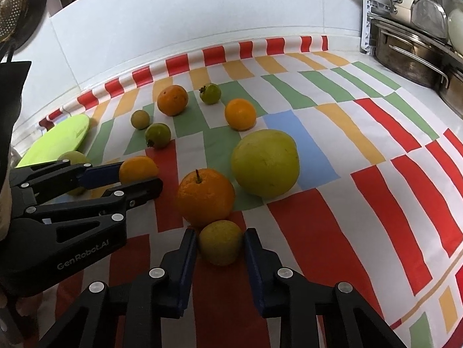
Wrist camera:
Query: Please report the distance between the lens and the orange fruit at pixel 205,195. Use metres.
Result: 0.125m
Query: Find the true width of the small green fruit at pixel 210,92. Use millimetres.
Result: 27mm
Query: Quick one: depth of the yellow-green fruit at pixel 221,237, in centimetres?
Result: 11.3cm
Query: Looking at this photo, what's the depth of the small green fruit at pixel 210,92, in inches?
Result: 9.7in
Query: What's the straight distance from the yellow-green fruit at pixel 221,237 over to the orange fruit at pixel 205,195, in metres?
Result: 0.028m
